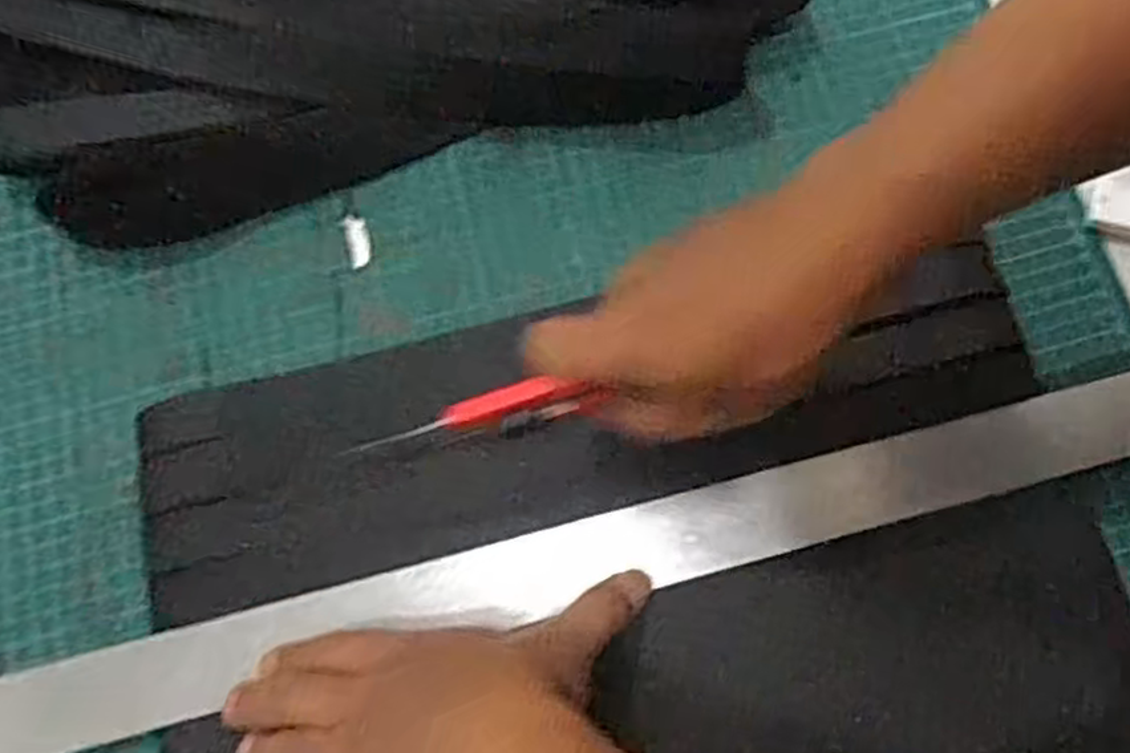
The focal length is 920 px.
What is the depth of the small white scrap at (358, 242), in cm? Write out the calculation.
Opposite edges: (353, 213), (363, 269)
Actual size ≈ 2.9 cm
Size in pixels = √((363 − 353)² + (269 − 213)²) = 57 px
Distance = focal length × actual size / size in pixels = 920 × 2.9 / 57 = 46.8 cm
